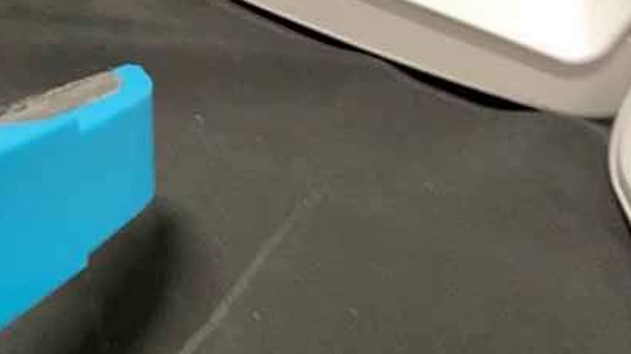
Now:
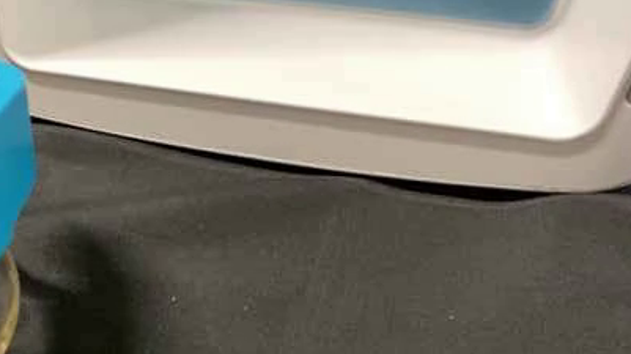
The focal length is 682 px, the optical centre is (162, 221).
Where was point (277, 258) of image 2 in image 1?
[295, 107]
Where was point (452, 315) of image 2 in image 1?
[430, 184]
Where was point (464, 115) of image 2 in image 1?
[491, 21]
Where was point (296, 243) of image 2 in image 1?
[314, 99]
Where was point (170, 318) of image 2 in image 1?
[193, 131]
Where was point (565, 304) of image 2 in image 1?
[525, 197]
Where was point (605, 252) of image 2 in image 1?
[570, 165]
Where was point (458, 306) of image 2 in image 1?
[437, 178]
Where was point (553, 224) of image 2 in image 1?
[535, 134]
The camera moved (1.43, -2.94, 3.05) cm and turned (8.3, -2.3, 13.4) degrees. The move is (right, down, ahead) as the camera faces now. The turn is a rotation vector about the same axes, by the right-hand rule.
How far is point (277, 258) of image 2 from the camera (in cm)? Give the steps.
Match in image 1: (295, 107)
Lens distortion: small
Corrected for the turn = (295, 107) rotated by (-8.3, 2.3, -13.4) degrees = (303, 175)
Parallax in y = 175 − 258 = -83 px
Pixels from centre = 175 − 221 = -46 px
Depth = (focal length × move down − pixels from centre × move ahead) / parallax = (682 × (-2.94) − (-46) × 3.05) / (-83) = (-2005.08 − (-140.3)) / (-83) = -1864.78 / (-83) = 22.5 cm
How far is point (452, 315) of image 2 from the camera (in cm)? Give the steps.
Match in image 1: (430, 184)
Lens distortion: small
Corrected for the turn = (430, 184) rotated by (-8.3, 2.3, -13.4) degrees = (456, 217)
Parallax in y = 217 − 315 = -98 px
Pixels from centre = 217 − 221 = -4 px
Depth = (focal length × move down − pixels from centre × move ahead) / parallax = (682 × (-2.94) − (-4) × 3.05) / (-98) = (-2005.08 − (-12.2)) / (-98) = -1992.88 / (-98) = 20.3 cm
